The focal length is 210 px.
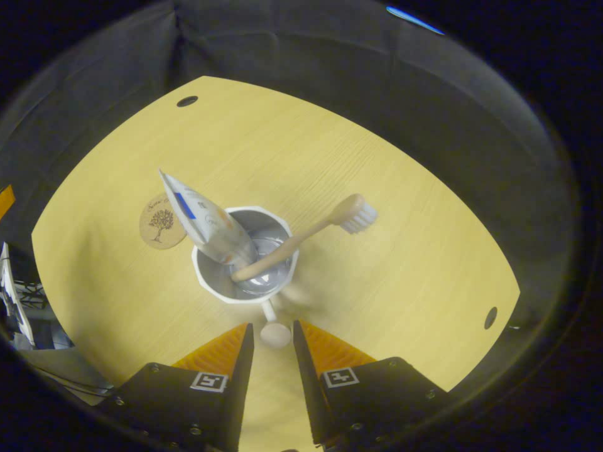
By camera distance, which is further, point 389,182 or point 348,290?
point 389,182

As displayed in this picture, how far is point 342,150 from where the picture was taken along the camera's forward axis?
13.00 inches

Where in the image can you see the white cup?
(218, 285)

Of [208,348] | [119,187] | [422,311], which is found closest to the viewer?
[208,348]

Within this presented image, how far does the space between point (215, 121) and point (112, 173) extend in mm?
281

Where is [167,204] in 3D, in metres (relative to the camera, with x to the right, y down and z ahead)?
(-0.216, -0.045, 0.287)

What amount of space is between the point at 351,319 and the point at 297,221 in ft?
0.523

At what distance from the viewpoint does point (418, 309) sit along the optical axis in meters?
0.227

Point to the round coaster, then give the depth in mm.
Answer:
(161, 221), 275 mm

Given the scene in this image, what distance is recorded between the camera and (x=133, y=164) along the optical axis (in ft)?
1.067

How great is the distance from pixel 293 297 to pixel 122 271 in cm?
28.5

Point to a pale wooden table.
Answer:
(370, 188)

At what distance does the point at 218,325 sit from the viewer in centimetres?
21.9

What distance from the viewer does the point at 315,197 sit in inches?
11.47

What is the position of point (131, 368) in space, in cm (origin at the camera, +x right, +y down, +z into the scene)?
(-27.1, 26.8, 16.8)

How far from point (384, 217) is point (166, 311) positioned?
0.346 meters

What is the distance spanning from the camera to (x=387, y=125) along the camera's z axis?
39.0 cm

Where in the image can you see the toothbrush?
(301,238)

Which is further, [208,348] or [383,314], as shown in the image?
[383,314]

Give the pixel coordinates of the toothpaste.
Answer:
(206, 222)

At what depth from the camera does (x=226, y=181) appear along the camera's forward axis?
302 mm

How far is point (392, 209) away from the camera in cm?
28.8
